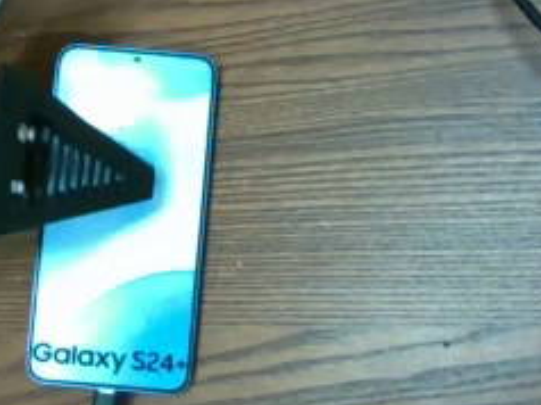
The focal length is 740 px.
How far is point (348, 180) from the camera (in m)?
0.325
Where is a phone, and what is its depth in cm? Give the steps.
Pixel: (119, 267)
Edges: (109, 387), (137, 51)
Size in pixels = √((137 - 109)² + (387 - 51)²) = 337 px
True size ≈ 15.9 cm
Distance from the camera = focal length · true size / size in pixels = 740 · 15.9 / 337 = 34.9 cm
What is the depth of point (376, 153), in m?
0.322
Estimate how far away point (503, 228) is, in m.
0.300
